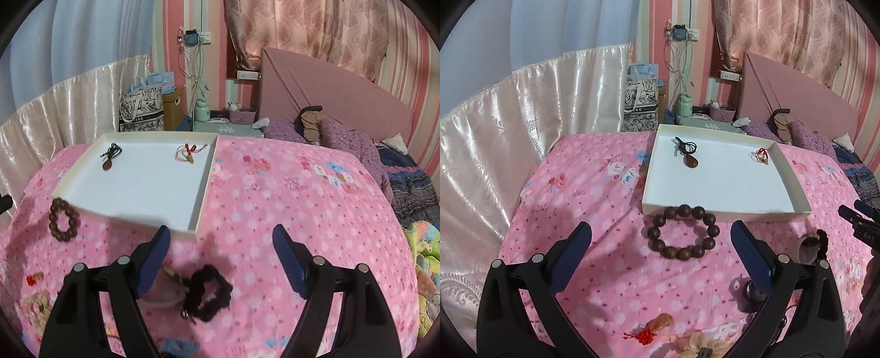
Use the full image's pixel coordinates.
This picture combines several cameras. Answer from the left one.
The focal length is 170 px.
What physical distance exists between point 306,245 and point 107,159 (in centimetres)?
43.7

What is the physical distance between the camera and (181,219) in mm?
249

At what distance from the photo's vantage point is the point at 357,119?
100.9 centimetres

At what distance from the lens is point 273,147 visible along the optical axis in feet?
1.242

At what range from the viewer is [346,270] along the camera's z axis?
0.060 meters

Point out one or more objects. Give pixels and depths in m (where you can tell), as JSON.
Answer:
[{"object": "white shallow box", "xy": [204, 193]}, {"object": "red string charm", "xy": [188, 154]}, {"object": "dark fuzzy bracelet", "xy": [206, 295]}, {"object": "black cord", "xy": [110, 155]}, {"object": "green bottle", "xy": [202, 110], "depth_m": 1.142}, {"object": "brown wooden bead bracelet", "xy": [64, 216]}]

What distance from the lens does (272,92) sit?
98.3 cm

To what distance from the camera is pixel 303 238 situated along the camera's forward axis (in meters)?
0.218

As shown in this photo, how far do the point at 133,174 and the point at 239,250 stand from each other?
0.255m

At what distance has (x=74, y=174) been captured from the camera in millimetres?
292

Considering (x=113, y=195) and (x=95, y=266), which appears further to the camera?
(x=113, y=195)

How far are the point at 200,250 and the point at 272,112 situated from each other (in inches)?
43.13

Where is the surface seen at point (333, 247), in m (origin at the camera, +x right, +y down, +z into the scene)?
(0.172, 0.101, 0.201)

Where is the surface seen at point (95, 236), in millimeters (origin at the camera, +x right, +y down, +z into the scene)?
(-208, 91, 214)

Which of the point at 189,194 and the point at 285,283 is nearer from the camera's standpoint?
the point at 285,283

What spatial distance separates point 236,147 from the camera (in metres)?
0.373

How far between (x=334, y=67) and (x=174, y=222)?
1.429m

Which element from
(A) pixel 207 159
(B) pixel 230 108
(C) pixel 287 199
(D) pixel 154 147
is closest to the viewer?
(C) pixel 287 199
